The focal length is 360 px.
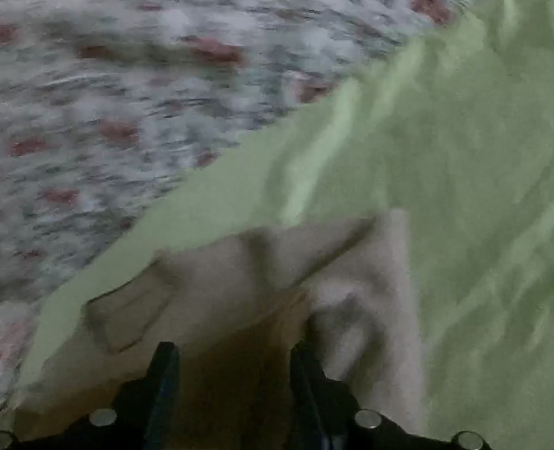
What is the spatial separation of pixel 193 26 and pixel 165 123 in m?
0.112

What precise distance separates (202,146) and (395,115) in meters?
0.207

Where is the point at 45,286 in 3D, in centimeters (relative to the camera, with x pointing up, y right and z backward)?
(-10.5, -42.1, -54.5)

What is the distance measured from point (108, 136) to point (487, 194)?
0.357 m

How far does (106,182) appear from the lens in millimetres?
396

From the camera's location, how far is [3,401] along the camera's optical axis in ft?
1.472

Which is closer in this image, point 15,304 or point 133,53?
point 133,53

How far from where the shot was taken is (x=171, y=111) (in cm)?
33.7

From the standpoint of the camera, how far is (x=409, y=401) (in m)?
0.134

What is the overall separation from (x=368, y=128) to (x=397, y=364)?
17.8 cm

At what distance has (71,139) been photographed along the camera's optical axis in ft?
1.144

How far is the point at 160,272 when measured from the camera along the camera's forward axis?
312 mm

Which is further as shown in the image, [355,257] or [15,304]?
[15,304]

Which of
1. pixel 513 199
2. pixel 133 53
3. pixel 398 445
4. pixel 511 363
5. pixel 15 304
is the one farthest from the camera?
pixel 15 304

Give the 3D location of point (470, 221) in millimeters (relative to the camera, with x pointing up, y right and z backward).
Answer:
(4, 103, -170)

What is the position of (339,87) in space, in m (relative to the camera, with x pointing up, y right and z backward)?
(0.124, 0.059, -0.304)

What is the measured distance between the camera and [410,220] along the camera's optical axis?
0.649ft

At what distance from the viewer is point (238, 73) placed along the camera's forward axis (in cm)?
30.9

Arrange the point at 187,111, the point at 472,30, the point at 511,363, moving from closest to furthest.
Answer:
1. the point at 511,363
2. the point at 472,30
3. the point at 187,111

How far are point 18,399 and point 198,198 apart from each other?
49.7 cm

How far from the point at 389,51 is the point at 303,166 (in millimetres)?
139

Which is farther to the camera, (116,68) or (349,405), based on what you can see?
(116,68)

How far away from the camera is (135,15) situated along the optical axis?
260 mm
